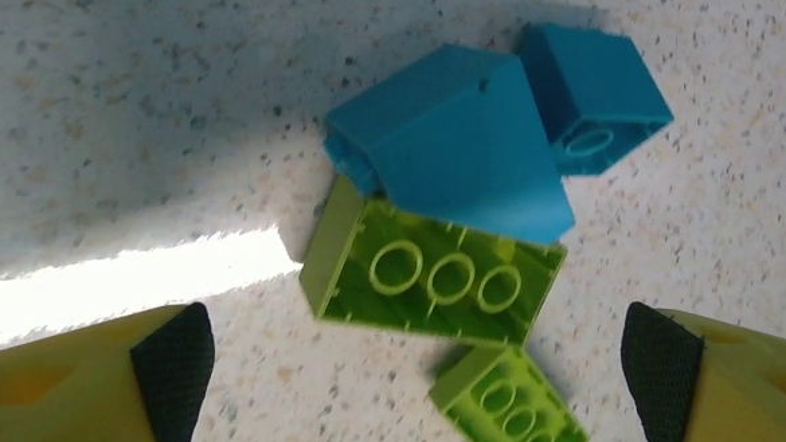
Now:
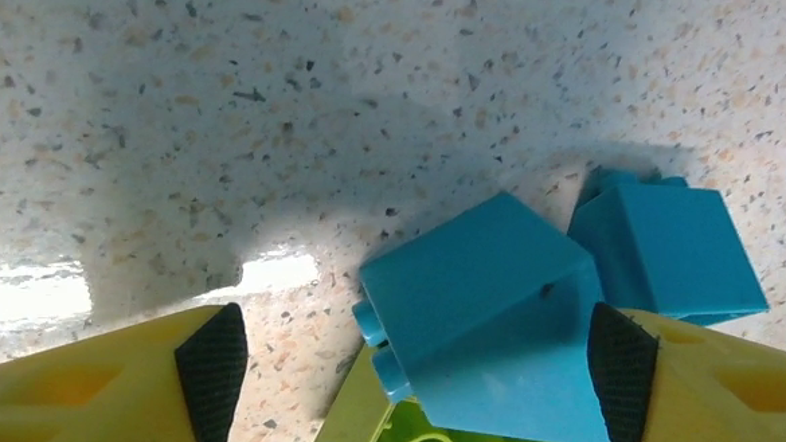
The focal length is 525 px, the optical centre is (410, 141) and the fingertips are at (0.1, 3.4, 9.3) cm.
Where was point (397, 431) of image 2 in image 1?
[369, 236]
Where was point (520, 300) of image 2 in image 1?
[463, 92]
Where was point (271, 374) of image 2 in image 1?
[255, 215]
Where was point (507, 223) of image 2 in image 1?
[449, 58]
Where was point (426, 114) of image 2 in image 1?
out of view
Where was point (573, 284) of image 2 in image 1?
[506, 80]
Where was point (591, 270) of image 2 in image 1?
[521, 71]
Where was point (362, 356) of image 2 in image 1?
[335, 189]
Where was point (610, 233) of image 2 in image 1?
[540, 68]
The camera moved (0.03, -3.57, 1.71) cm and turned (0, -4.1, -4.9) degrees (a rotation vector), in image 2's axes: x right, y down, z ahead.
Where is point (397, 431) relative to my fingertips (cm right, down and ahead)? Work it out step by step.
In image 1: (369, 236)
Lens distortion: small
Without the rotation = (369, 236) rotated by (0, 4.1, 4.9) degrees = (399, 233)
Parallax in y = 233 - 431 = -198 px
Pixels from centre = 233 - 141 = 92 px
Depth = (focal length · move down - pixels from centre · move ahead) / parallax = (525 · (-3.57) - 92 · 1.71) / (-198) = (-1874.25 - 157.32) / (-198) = -2031.57 / (-198) = 10.3 cm
Right of the camera = (x - centre x) · depth / focal length = (397 - 410) · 10.3 / 525 = -0.3 cm
Down from the camera = (y - centre y) · depth / focal length = (431 - 141) · 10.3 / 525 = 5.7 cm
Offset = (right, down, depth) - fingertips = (-0.3, 5.7, 10.3) - (0.1, 3.4, 9.3) = (-0.4, 2.3, 1.0) cm
Between the fingers? no
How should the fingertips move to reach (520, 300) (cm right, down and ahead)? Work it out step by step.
In image 1: (463, 92)
Lens distortion: small
Without the rotation = (463, 92) rotated by (0, 4.1, 4.9) degrees = (505, 98)
Parallax in y = 98 - 300 = -202 px
Pixels from centre = 98 - 141 = -43 px
Depth = (focal length · move down - pixels from centre · move ahead) / parallax = (525 · (-3.57) - (-43) · 1.71) / (-202) = (-1874.25 - (-73.53)) / (-202) = -1800.72 / (-202) = 8.9 cm
Right of the camera = (x - centre x) · depth / focal length = (520 - 410) · 8.9 / 525 = 1.9 cm
Down from the camera = (y - centre y) · depth / focal length = (300 - 141) · 8.9 / 525 = 2.7 cm
Offset = (right, down, depth) - fingertips = (1.9, 2.7, 8.9) - (0.1, 3.4, 9.3) = (1.8, -0.7, -0.4) cm
Between the fingers? yes
